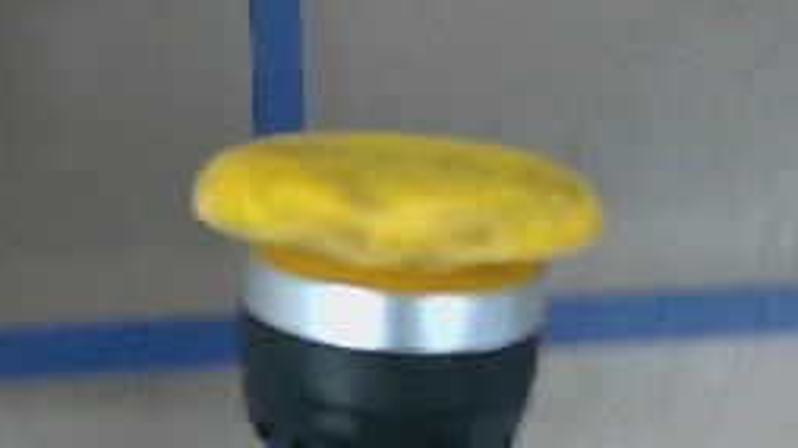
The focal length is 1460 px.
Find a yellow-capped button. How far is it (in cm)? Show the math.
Pixel: (370, 209)
Edge pixels: (193, 211), (597, 211)
Apparent size = 597 - 193 = 404 px
Real size: about 4.2 cm
Distance = focal length * real size / apparent size = 1460 * 4.2 / 404 = 15.2 cm
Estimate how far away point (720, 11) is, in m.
0.282
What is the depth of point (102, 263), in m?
0.267
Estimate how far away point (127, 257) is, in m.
0.268
